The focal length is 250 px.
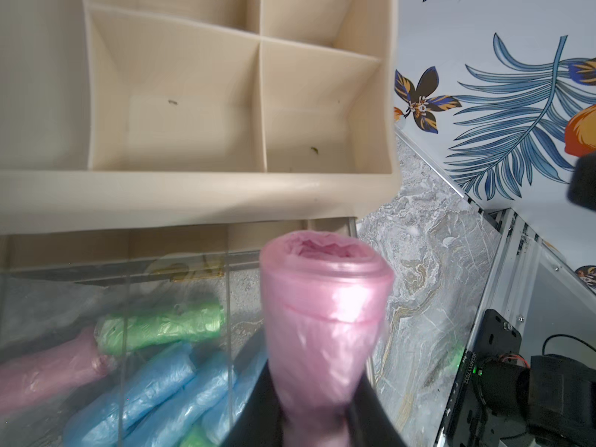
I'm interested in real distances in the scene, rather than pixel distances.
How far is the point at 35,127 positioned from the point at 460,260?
19.78 inches

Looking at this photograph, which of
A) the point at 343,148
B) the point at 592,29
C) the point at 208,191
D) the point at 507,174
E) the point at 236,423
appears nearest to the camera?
the point at 236,423

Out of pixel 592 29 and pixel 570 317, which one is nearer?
pixel 592 29

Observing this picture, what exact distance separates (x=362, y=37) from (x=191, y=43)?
7.9 cm

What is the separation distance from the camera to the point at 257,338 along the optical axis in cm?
31.0

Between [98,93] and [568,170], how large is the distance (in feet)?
1.897

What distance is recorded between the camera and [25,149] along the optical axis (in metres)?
0.090

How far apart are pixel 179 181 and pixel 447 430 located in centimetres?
44.5

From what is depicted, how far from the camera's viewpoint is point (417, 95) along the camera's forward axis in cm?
45.0

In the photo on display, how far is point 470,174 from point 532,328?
0.281 meters

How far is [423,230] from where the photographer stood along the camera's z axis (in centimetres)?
41.3

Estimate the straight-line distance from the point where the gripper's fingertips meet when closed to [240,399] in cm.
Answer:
21.1

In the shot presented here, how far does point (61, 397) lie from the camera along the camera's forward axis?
0.855 feet

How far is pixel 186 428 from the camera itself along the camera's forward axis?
247 millimetres

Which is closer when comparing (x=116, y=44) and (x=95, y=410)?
(x=116, y=44)

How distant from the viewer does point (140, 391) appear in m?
0.245

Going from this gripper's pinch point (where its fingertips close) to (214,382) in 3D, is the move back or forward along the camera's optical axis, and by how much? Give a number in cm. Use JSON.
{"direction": "forward", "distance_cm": 15.9}

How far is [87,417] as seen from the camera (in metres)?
0.233

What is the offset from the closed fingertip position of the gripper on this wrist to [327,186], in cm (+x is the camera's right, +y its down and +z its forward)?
(0.5, -5.9, -0.4)

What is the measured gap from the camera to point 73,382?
257mm

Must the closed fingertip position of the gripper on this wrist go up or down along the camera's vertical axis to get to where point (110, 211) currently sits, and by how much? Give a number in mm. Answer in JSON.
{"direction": "up", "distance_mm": 50}

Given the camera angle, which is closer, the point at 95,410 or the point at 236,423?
the point at 236,423

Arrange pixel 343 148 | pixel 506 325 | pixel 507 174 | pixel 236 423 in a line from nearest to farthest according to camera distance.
1. pixel 236 423
2. pixel 343 148
3. pixel 506 325
4. pixel 507 174

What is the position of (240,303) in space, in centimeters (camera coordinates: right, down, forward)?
(-7.0, 9.0, 31.5)

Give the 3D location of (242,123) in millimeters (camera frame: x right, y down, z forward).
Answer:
(-26, -45, 120)

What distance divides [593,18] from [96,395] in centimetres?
65.4

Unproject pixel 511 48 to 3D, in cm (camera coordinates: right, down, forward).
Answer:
(29.8, -22.9, 31.7)
